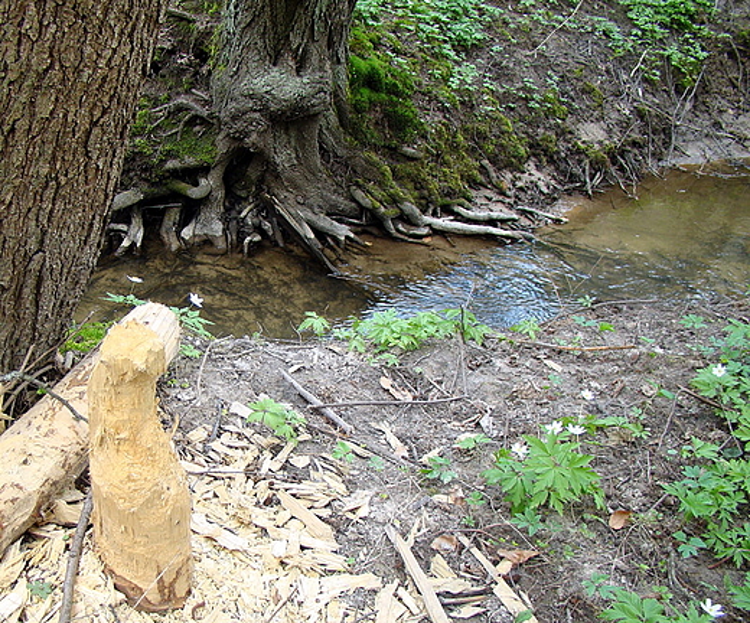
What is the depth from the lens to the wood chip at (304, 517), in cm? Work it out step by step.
Edges: (276, 494), (335, 542)
Real size parallel to the image plane: about 32.7 cm
Size in the image = sqrt((335 - 276)^2 + (542 - 494)^2) = 76 px
Focal length: about 590 px
Depth = focal length * real size / size in the image = 590 * 32.7 / 76 = 253.9 cm
